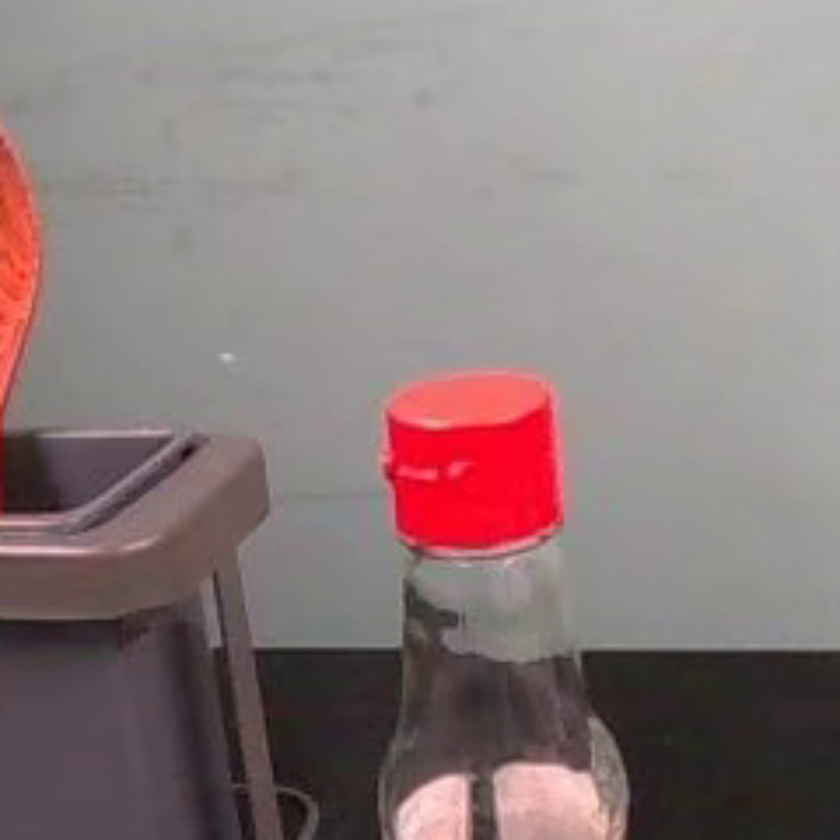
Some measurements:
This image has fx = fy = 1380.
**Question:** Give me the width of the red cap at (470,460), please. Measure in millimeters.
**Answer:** 28 mm

